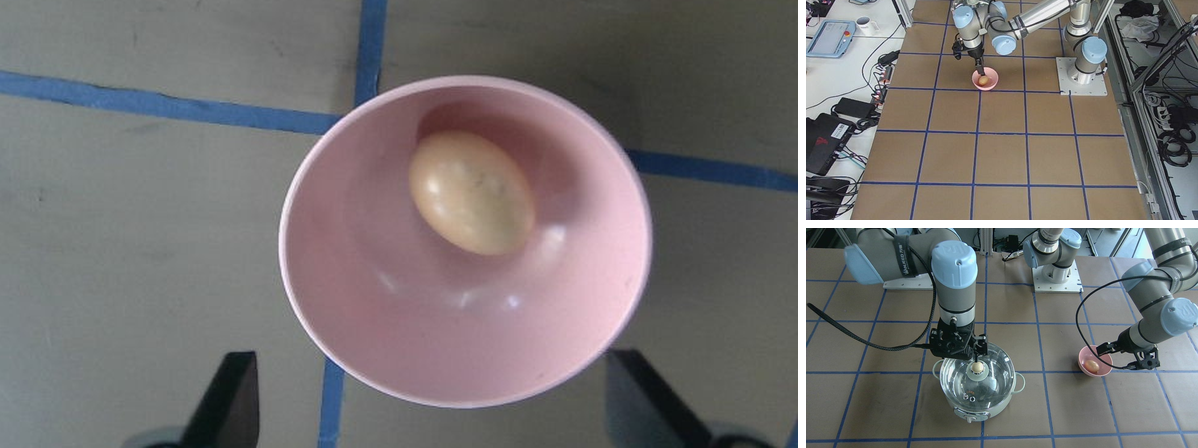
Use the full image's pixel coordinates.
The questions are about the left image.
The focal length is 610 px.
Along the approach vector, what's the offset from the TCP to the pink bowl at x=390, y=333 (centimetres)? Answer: 9.7 cm
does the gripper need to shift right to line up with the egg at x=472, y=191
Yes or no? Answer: yes
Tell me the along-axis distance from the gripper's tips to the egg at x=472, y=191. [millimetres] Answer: 82 mm
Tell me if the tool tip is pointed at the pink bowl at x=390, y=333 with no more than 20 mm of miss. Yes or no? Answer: no
